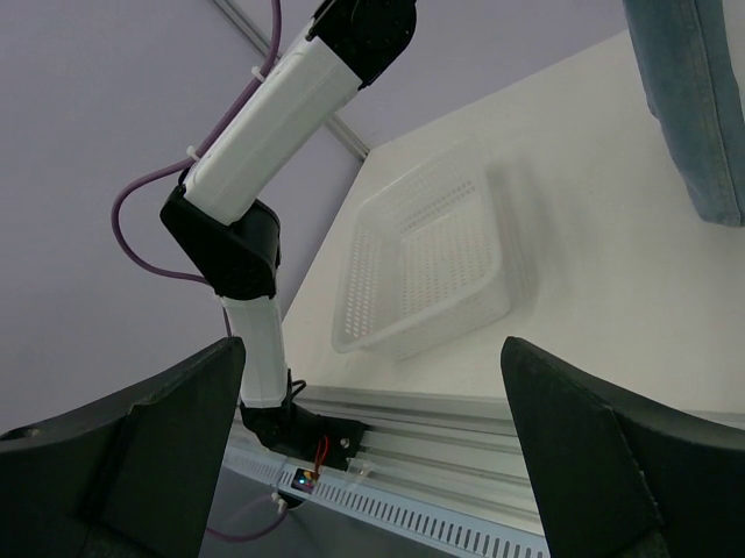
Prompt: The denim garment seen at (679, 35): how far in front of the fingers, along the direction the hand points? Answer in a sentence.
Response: The approach-axis offset between the TCP and the denim garment seen at (679, 35) is 321 mm.

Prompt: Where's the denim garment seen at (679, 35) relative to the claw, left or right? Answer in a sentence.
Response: Aligning the TCP with the denim garment seen at (679, 35) requires a shift to the right.

